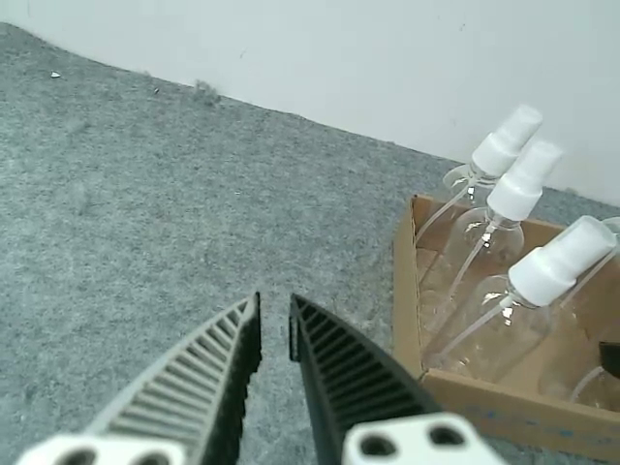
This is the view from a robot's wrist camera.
1. i need the depth for the surface at <319, 88>
56.1 cm.
2. What is the depth value of the white wall located at <387, 57>?
51.8 cm.
3. How far away from the viewer does the surface at <450, 61> sit?
50.9 cm.
